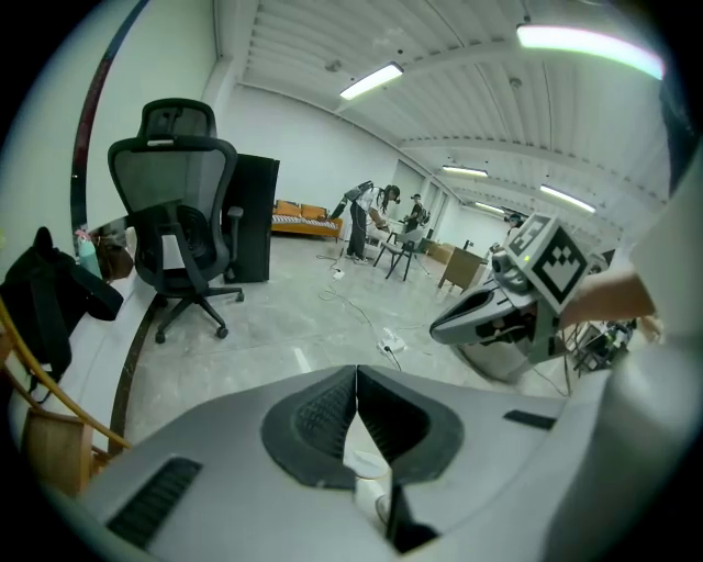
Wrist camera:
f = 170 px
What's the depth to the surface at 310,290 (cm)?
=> 160.1 centimetres
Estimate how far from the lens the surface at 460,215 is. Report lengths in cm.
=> 548.1 centimetres
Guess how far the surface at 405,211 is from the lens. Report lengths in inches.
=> 191.5 inches
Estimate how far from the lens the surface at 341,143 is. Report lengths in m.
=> 2.976 metres
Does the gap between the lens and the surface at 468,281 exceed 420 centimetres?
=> no
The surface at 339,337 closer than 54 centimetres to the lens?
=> no
